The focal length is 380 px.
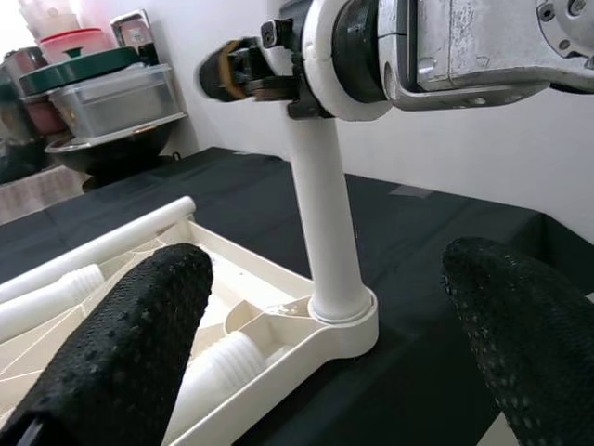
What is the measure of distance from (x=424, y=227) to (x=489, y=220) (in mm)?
70

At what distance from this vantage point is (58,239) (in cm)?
59.9

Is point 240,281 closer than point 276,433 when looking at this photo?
No

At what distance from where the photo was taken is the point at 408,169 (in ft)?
1.73

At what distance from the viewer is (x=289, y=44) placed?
0.19m

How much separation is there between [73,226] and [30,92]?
0.46 metres

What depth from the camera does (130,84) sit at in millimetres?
880

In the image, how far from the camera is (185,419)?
21.8 centimetres

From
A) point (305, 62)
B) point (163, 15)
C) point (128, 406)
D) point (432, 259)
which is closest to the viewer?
point (128, 406)

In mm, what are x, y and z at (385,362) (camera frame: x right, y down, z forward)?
(60, 98, 262)

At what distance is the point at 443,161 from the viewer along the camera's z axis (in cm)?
48.2

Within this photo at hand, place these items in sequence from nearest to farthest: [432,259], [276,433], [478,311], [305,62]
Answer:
[478,311], [305,62], [276,433], [432,259]

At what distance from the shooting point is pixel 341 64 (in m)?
0.17

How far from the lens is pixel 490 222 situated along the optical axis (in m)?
0.41

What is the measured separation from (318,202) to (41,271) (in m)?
0.33

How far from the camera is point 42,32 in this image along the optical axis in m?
1.17

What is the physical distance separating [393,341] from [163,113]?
85.6 cm

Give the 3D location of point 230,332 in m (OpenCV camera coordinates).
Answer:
(-0.052, 0.083, 0.281)

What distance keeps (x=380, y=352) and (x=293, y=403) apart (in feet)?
0.24

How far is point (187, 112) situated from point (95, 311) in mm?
954

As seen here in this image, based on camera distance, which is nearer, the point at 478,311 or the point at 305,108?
the point at 478,311

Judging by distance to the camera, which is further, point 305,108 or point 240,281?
point 240,281

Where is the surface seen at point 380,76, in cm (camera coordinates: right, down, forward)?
(3.5, -6.2, 16.2)
